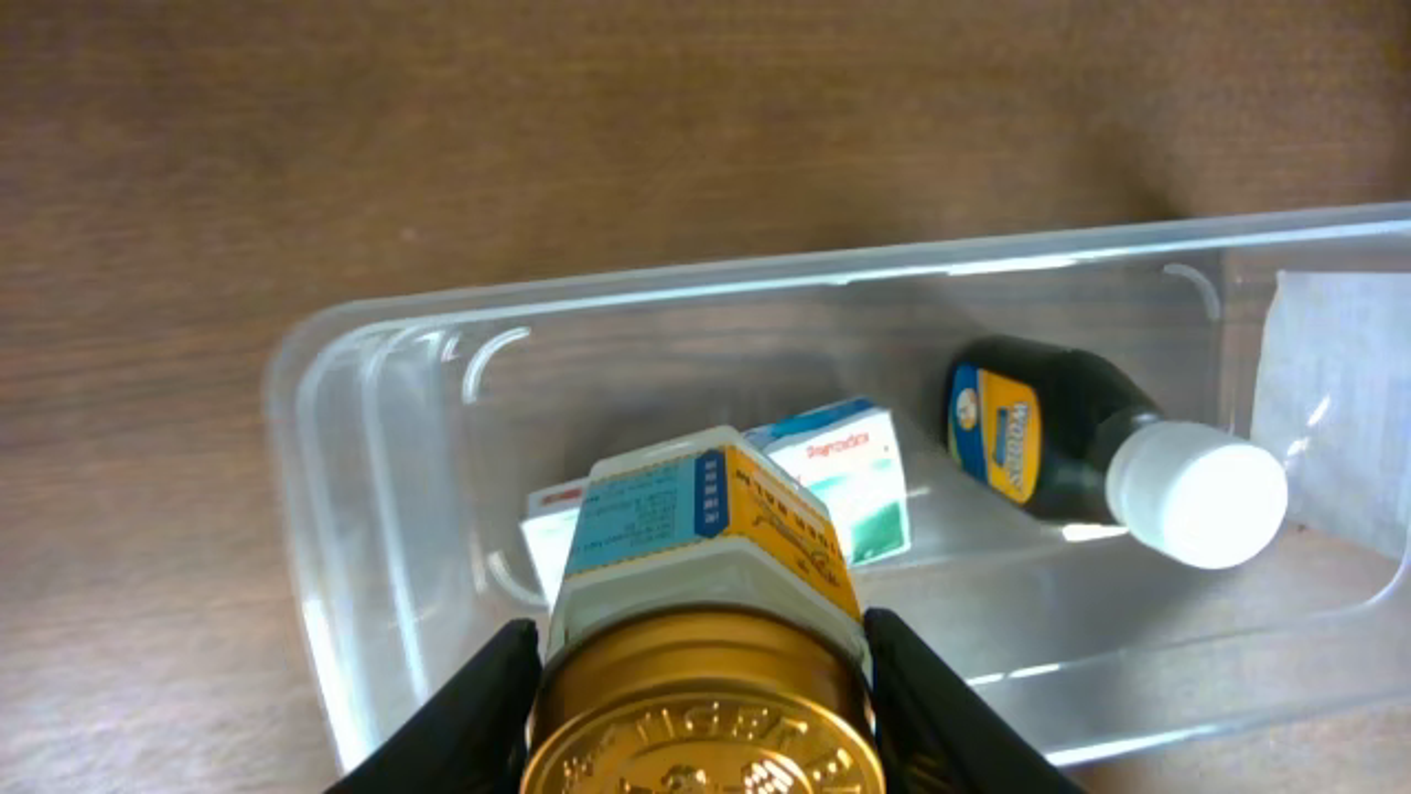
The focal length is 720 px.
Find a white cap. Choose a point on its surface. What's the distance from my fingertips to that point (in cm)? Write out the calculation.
Where the fingertips would meet: pixel (701, 652), depth ≈ 9.5 cm
White cap: pixel (1198, 486), depth ≈ 15.4 cm
Forward = object depth − fingertip depth = 15.4 − 9.5 = 5.9 cm
Right of the fingertips ≈ 10.7 cm
Down from the fingertips ≈ -1.5 cm
Straight-line distance = √(forward² + right² + down²) = √(5.9² + 10.7² + (-1.5)²) = 12.3 cm
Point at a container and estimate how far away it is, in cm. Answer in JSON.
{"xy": [453, 398], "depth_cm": 24.3}
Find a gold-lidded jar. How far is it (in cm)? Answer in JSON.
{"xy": [702, 702], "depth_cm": 6.9}
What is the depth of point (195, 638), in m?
0.247
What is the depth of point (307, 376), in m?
0.146
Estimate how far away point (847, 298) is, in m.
0.255
